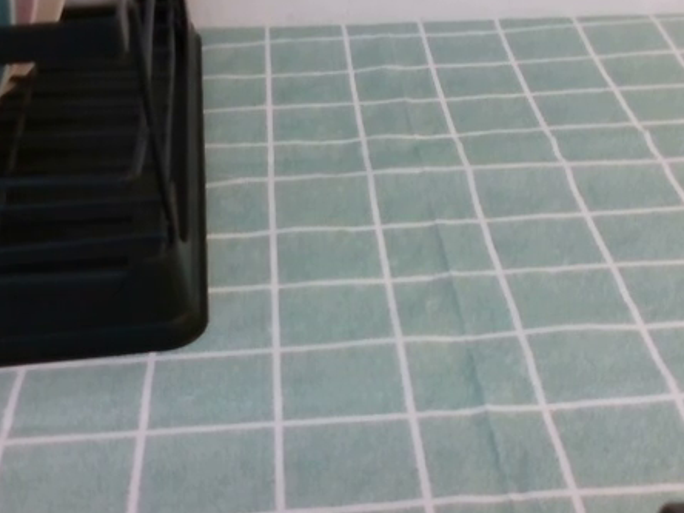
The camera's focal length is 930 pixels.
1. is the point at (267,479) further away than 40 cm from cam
no
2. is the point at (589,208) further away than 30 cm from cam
yes
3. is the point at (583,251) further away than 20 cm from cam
yes
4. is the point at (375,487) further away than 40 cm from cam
no
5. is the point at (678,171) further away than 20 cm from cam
yes
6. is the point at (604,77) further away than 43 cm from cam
yes
